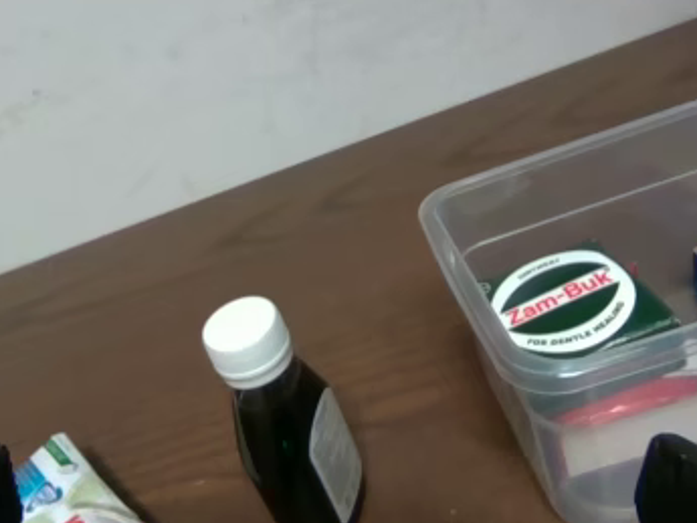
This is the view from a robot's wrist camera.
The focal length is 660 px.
Q: Give the depth of the surface at column 140, row 103 relative to the camera. Use a full sentence.
A: The surface at column 140, row 103 lies at roughly 56 cm from the camera.
Q: Give the depth of the surface at column 9, row 53 relative to the camera. Use a full sentence.
A: The surface at column 9, row 53 lies at roughly 52 cm from the camera.
Q: Give the depth of the surface at column 340, row 215 relative to the camera. Use a full sentence.
A: The surface at column 340, row 215 lies at roughly 52 cm from the camera.
Q: Give the depth of the surface at column 586, row 65 relative to the camera. Use a full sentence.
A: The surface at column 586, row 65 lies at roughly 61 cm from the camera.
Q: Give the depth of the surface at column 7, row 491 relative to the camera. Use a full sentence.
A: The surface at column 7, row 491 lies at roughly 9 cm from the camera.
Q: Give the depth of the surface at column 590, row 257 relative to the camera. Use a full sentence.
A: The surface at column 590, row 257 lies at roughly 28 cm from the camera.
Q: Checking: how far is the surface at column 118, row 320 from my camera right now? Use a full sentence.
A: The surface at column 118, row 320 sits 49 cm from the camera.
Q: How far is the surface at column 340, row 215 from the surface at column 140, row 103? Use a full sentence.
A: As the crow flies, the surface at column 340, row 215 to the surface at column 140, row 103 is 21 cm.
